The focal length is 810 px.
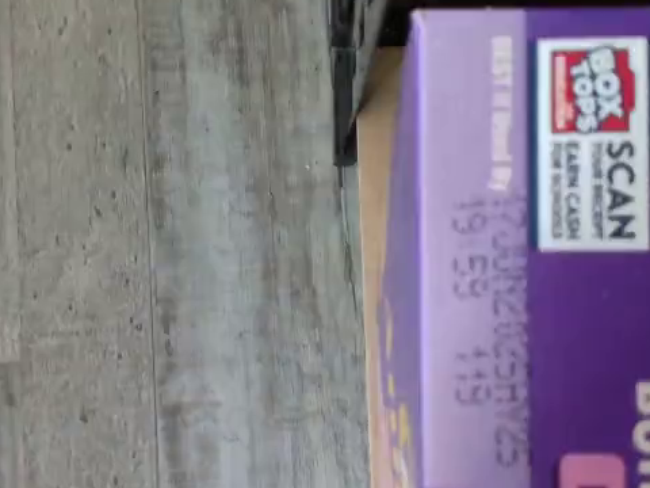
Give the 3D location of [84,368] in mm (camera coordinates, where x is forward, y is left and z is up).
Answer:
(360, 105, -54)

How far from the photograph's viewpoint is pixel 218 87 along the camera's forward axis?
37.1 centimetres

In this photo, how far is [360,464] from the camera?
14.28 inches

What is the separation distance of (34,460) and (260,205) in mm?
148

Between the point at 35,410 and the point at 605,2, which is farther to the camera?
the point at 35,410

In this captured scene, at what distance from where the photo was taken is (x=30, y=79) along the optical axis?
0.37 m

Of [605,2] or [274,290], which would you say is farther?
[274,290]

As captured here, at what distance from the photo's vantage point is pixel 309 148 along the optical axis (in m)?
0.37

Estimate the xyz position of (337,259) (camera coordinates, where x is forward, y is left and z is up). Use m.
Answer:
(0.368, -0.006, -0.007)

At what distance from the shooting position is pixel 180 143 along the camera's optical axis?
0.37 meters

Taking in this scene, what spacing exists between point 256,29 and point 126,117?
0.07 metres

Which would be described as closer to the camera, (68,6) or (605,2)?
(605,2)

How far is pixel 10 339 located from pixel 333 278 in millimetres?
144

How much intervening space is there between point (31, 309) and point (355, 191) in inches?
5.99

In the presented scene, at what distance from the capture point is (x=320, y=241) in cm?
36.9

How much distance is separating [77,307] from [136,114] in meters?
0.09

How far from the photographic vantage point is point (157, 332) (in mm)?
362

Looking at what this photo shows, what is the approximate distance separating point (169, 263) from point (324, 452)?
0.356 feet

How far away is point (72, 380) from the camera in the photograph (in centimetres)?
35.9

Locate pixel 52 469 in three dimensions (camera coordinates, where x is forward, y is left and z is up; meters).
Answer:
(0.356, 0.118, -0.098)

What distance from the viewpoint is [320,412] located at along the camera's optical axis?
36.3 centimetres
